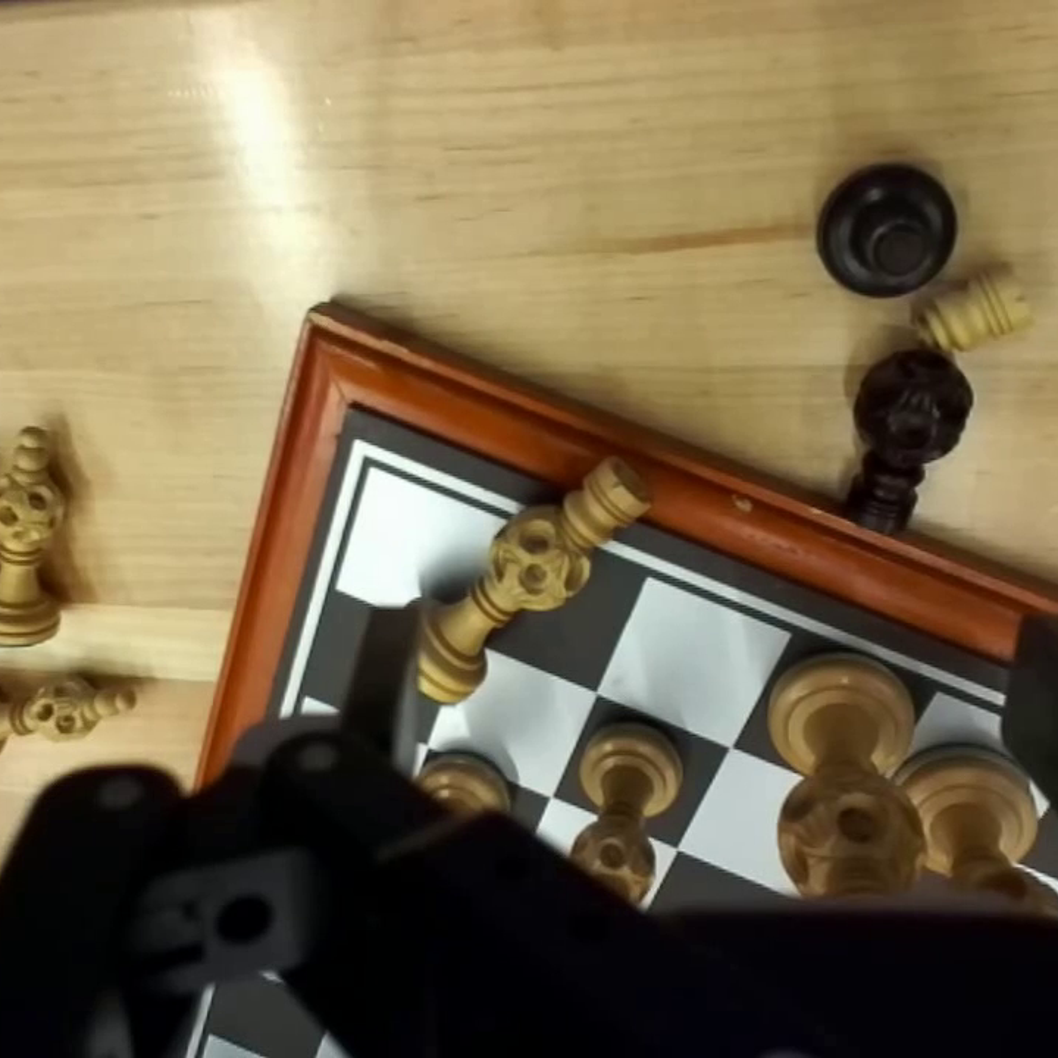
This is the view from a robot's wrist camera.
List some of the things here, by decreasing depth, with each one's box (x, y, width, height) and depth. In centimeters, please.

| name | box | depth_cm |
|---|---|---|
| light wooden chess piece | [569, 723, 113, 181] | 29.5 |
| light wooden chess piece | [767, 654, 157, 244] | 27.1 |
| light wooden chess piece | [417, 457, 234, 247] | 26.3 |
| dark wooden chess piece | [845, 348, 128, 187] | 25.1 |
| light wooden chess piece | [914, 267, 119, 87] | 24.6 |

